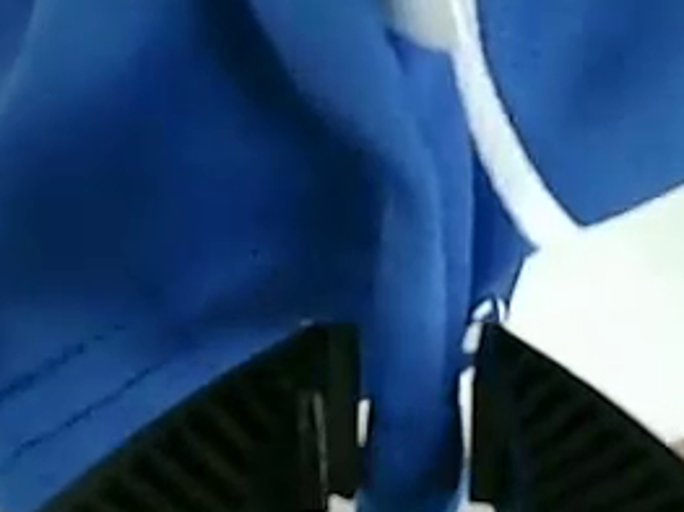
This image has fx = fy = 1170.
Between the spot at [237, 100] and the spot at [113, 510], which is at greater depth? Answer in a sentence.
The farther one is the spot at [237, 100].
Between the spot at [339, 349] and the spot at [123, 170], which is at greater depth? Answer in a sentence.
The farther one is the spot at [123, 170].
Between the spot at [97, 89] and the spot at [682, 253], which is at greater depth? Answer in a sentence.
The farther one is the spot at [682, 253].
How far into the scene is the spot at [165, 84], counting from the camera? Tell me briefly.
Roughly 15.1 centimetres from the viewpoint.
